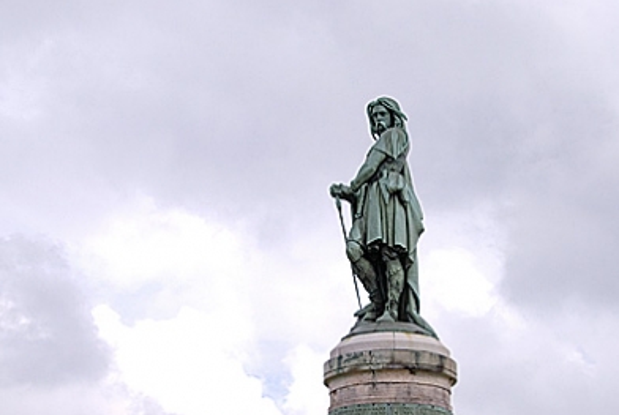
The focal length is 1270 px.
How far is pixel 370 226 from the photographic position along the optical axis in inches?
839

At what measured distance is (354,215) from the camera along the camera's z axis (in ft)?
71.5

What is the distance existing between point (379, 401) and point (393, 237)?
293 cm

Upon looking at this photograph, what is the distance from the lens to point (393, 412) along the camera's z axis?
19695 millimetres

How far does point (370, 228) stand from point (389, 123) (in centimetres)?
205

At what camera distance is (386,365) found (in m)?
20.0

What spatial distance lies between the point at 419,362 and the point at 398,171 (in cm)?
356

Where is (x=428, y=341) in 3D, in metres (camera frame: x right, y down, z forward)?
(1.93, 2.17, 20.43)

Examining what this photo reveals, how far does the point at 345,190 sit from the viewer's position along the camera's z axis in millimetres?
21876

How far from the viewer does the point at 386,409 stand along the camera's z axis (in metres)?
19.7

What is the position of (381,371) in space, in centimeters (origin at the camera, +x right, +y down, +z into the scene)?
(113, 260, 1996)

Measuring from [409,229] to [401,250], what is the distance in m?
0.43

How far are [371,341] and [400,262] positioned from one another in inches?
68.9

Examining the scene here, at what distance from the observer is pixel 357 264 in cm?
2154

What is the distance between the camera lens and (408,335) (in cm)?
2041

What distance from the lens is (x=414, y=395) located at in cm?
1983

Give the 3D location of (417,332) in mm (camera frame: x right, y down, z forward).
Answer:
(1770, 2043, 20680)

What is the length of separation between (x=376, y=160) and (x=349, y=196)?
787 mm
